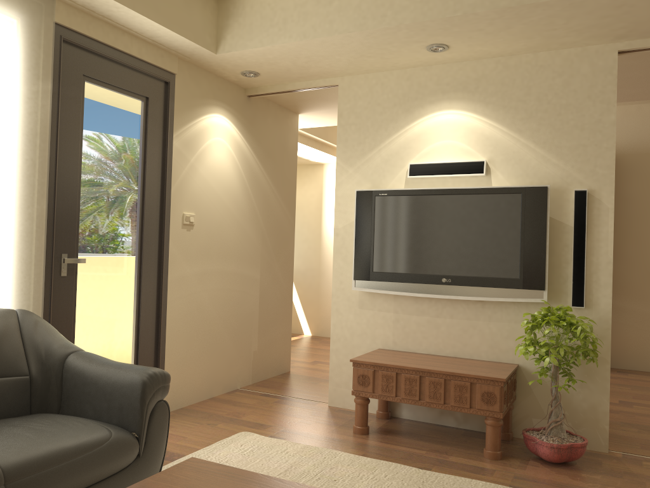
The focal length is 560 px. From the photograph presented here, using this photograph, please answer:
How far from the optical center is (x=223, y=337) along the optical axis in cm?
468

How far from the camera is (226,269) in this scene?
15.4 ft

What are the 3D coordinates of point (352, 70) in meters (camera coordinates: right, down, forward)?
(0.21, -1.32, 4.30)

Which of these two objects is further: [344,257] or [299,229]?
[299,229]

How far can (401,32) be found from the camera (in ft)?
11.6

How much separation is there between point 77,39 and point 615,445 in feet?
13.9

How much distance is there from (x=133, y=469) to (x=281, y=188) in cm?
341

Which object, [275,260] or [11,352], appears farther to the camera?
[275,260]

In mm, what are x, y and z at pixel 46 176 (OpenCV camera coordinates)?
(-1567, -377, 3169)

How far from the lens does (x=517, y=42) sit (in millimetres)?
3638

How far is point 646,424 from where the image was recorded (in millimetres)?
4199

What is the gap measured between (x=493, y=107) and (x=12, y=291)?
322cm

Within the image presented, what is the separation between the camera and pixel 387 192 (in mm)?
4137

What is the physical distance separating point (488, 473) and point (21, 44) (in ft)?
11.4

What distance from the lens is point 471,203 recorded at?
3859 millimetres

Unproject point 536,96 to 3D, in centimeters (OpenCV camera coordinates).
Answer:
(143, -99, 380)

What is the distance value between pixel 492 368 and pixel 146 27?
10.2 feet

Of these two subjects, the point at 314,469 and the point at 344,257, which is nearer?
the point at 314,469

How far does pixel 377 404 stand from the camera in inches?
167

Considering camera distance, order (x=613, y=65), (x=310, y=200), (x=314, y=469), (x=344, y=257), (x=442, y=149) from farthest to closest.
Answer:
1. (x=310, y=200)
2. (x=344, y=257)
3. (x=442, y=149)
4. (x=613, y=65)
5. (x=314, y=469)

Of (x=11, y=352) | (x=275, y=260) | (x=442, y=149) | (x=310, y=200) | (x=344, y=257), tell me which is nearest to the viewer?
(x=11, y=352)

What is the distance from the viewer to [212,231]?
178 inches

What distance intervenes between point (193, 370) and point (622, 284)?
4.87m
